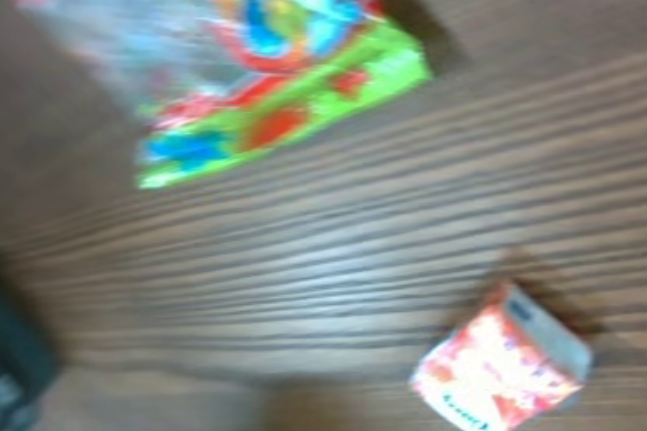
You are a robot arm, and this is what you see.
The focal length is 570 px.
width of the small red-and-white box? -> approximately 7.3 cm
Need depth of the small red-and-white box from the camera. -> approximately 25.2 cm
